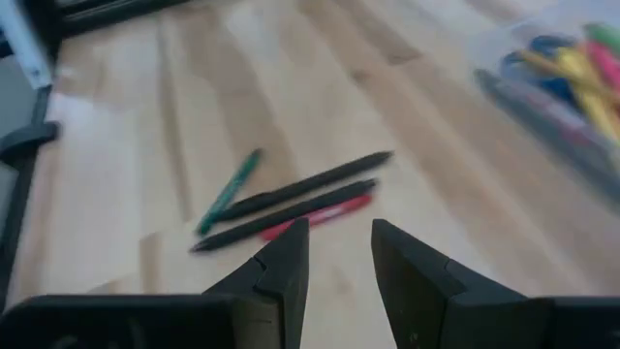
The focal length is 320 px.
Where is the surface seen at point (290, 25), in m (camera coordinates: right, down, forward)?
(-0.026, -0.189, 0.394)

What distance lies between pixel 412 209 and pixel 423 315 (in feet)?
0.548

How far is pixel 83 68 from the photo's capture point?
15.71 inches

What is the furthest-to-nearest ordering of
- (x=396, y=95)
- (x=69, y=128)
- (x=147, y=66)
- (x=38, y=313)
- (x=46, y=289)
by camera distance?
(x=147, y=66) > (x=69, y=128) > (x=396, y=95) > (x=46, y=289) > (x=38, y=313)

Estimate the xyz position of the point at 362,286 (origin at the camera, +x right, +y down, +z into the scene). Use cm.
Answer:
(3.3, 7.1, 20.1)

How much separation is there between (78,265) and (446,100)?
333 millimetres

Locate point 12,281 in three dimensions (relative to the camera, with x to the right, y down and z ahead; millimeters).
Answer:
(-226, 79, 235)

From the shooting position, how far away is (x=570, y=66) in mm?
261

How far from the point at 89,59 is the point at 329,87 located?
33.1 cm

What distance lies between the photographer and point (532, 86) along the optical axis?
233 millimetres

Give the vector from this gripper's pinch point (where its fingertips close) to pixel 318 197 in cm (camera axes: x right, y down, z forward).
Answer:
(-0.5, -0.3, 13.0)

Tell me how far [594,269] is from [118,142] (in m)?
0.392

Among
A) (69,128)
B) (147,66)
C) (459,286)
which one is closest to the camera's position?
(459,286)

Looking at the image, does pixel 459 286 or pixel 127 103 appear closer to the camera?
pixel 459 286

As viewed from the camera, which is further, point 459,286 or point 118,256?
point 118,256

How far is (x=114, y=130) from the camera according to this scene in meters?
0.321

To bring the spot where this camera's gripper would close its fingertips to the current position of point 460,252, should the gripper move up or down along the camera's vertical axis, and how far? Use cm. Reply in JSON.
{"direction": "down", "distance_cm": 3.2}

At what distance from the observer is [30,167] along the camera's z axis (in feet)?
1.003

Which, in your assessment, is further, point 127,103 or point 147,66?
point 147,66

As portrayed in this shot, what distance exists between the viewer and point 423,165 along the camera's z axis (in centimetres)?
24.9

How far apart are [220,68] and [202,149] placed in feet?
0.400

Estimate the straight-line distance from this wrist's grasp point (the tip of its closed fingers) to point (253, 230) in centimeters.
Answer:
13.4

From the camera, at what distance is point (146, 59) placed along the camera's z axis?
1.286ft

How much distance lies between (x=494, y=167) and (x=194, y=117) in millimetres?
275

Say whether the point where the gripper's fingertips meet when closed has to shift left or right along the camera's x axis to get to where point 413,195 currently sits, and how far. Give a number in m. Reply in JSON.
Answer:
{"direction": "right", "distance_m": 0.066}

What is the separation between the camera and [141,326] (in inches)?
1.40

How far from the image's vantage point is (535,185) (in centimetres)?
22.6
